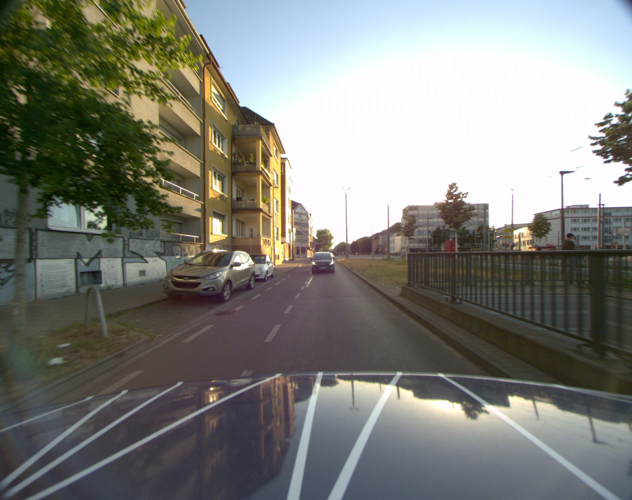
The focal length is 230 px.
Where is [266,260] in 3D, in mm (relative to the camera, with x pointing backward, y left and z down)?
(-13827, 2840, 626)

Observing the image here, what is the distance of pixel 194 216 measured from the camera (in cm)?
1518

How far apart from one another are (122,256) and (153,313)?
15.8ft

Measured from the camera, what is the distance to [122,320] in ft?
18.9

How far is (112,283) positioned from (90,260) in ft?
4.20

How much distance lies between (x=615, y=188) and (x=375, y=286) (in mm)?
7971

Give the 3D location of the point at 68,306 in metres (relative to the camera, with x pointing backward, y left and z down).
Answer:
(-6.87, 7.11, 1.63)

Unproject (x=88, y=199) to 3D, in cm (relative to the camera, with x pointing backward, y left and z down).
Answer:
(-339, 319, -70)

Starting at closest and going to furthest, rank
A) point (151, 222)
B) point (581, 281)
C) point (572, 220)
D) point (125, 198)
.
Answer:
point (581, 281) < point (125, 198) < point (151, 222) < point (572, 220)

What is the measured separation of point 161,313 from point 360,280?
9.48 meters

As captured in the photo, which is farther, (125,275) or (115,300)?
(125,275)

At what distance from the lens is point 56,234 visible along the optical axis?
23.9 ft

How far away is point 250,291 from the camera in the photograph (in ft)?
32.8

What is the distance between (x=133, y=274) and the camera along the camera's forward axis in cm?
1024

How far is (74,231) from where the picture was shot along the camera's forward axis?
26.7 ft

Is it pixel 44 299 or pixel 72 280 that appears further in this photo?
pixel 72 280

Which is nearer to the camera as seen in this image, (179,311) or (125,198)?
(125,198)

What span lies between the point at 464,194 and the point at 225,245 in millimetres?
18333

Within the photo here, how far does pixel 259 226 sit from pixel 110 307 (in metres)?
15.0

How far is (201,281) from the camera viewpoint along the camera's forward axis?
22.5ft

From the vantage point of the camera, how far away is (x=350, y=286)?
11.5 m

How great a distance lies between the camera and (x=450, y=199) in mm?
16228

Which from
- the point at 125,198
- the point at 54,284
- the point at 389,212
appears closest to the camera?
the point at 125,198
